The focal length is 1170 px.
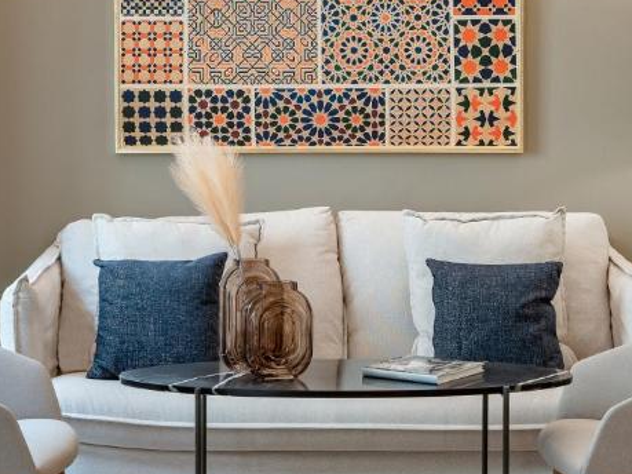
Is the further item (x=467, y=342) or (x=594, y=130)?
(x=594, y=130)

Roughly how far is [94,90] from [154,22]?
1.13 ft

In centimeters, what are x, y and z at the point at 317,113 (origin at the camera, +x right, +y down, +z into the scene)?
(0, -46, 435)

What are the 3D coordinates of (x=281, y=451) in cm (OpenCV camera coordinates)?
(-10, 64, 351)

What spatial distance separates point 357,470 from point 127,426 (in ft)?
2.29

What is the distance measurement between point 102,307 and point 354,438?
36.0 inches

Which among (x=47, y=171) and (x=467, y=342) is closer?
(x=467, y=342)

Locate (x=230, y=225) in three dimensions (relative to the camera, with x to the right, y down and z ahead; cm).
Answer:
(-24, -3, 324)

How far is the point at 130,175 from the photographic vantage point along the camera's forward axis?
173 inches

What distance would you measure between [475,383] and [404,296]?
117cm

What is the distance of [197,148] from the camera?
10.8ft

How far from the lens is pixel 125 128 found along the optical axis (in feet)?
14.3

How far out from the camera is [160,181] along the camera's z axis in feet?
14.4

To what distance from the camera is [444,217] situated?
4049 mm

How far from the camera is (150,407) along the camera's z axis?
3494 mm

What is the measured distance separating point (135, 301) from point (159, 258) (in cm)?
27

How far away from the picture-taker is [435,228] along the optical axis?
3964 millimetres

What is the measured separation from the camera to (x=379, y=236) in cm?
410

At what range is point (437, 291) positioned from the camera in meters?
3.75

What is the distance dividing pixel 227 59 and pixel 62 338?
3.88ft

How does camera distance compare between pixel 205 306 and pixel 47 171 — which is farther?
pixel 47 171
